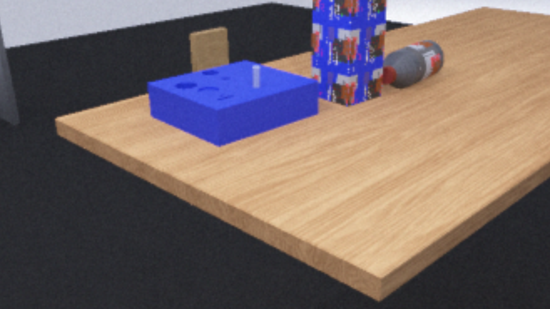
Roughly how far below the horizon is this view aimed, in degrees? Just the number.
23
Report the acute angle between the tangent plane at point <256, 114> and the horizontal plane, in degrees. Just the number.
90
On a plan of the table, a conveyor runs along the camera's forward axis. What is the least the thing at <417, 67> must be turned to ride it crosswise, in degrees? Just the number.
50
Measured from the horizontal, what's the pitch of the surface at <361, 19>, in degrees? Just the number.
90
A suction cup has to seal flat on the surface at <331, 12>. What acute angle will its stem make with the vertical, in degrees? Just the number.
90
